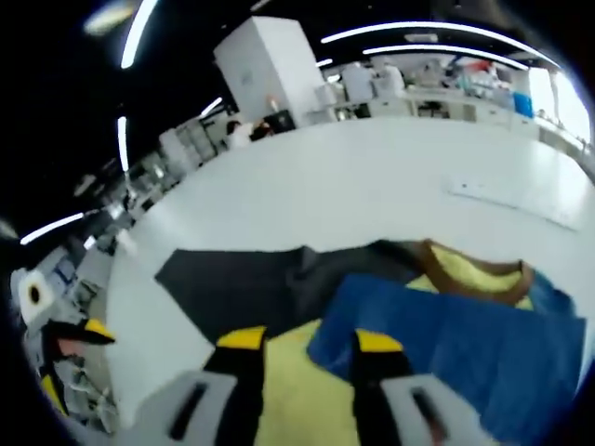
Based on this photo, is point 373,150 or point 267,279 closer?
point 267,279

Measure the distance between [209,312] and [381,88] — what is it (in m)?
2.30

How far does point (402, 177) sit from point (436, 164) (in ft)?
0.29

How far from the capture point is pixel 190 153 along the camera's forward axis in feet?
14.41

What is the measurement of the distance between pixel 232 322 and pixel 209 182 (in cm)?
70.7

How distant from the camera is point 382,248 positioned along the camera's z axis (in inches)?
7.62

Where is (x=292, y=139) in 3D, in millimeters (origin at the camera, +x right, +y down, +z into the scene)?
(-56, -433, 765)

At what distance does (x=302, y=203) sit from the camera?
0.32 m

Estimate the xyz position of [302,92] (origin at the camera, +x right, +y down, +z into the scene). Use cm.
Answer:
(-3.7, -200.4, 210.3)

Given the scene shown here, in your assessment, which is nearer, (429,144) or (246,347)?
(246,347)

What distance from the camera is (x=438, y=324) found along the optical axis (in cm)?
11.8

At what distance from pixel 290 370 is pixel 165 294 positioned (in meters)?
0.27

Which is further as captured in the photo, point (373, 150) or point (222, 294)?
point (373, 150)

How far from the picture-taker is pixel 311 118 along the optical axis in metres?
2.33

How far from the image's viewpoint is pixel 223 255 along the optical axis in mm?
286

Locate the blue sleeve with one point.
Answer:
(465, 344)

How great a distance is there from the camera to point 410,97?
4.789ft

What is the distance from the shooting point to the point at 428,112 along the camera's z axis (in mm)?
2976
